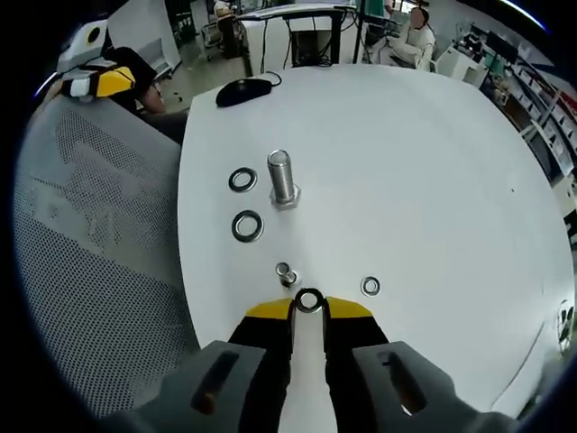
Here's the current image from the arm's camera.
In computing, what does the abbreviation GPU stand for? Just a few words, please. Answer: Graphics processing unit
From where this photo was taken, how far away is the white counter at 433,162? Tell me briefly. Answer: About 232 millimeters from the camera.
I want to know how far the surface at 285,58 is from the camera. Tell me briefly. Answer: Approximately 1391 millimeters.
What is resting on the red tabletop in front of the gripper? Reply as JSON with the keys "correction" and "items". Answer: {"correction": "The tabletop is white, not red.", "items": ["bolts", "washers"]}
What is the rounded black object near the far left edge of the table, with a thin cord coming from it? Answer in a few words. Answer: A computer mouse
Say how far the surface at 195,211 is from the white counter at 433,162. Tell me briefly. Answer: Best guess: 338 millimeters.
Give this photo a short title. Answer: Gripper Sorting Bolts and Washers
